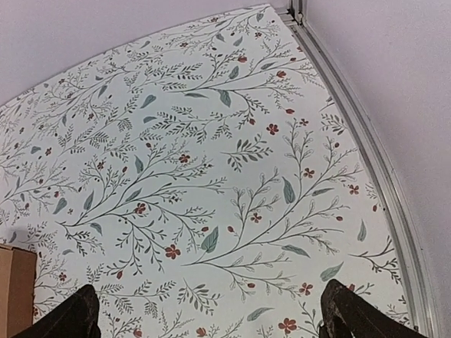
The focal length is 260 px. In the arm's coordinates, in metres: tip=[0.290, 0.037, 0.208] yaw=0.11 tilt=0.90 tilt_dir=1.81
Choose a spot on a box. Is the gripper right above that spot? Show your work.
Box: at (4, 311)
Going straight down, the gripper lands at: (239, 290)
Offset right in the image ≈ -0.331 m
Offset up in the image ≈ -0.061 m
Image right, in the arm's axes = (cos(yaw), sin(yaw)) = (cos(0.11), sin(0.11)) = (0.994, 0.110)
Image up, in the arm's axes = (-sin(yaw), cos(yaw)) = (-0.110, 0.994)
Move = offset right × image right + offset up × image up = -0.331 × (0.994, 0.110) + (-0.061) × (-0.110, 0.994) = (-0.322, -0.097) m
Target = tip + move = (0.290, 0.037) + (-0.322, -0.097) = (-0.032, -0.060) m
Distance to move = √((-0.322)² + (-0.097)²) = 0.336 m
Lined up (within 0.02 m)? 0.336 ≥ 0.02, so no
